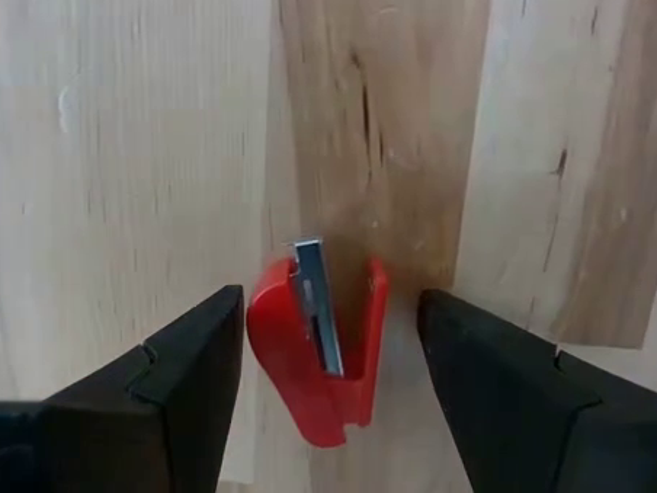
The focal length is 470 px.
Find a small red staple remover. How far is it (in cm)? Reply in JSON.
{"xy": [320, 368], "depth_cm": 9.6}
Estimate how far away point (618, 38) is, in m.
0.090
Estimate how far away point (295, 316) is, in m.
0.092
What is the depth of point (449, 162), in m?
0.098
